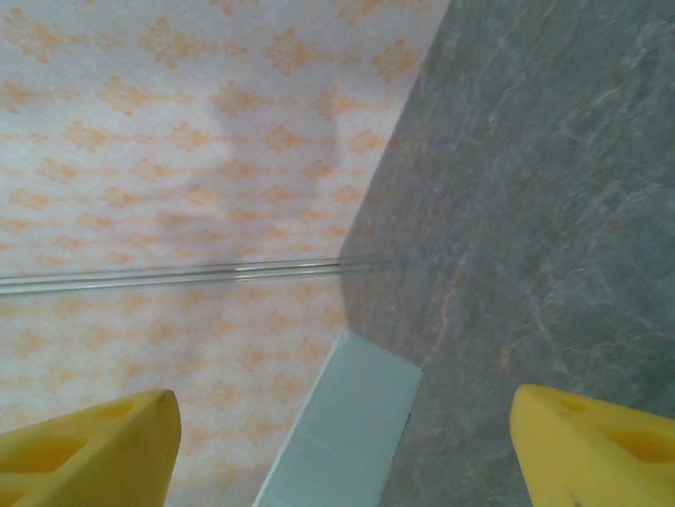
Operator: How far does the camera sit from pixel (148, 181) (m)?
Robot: 0.619 m.
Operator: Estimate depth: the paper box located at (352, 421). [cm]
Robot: I'd estimate 16.7 cm.
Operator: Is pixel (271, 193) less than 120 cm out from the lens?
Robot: Yes
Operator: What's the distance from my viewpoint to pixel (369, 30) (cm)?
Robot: It's roughly 43.8 cm from the lens.
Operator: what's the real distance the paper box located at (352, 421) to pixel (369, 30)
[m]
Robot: Close to 0.409 m.
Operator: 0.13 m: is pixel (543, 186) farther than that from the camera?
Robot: Yes
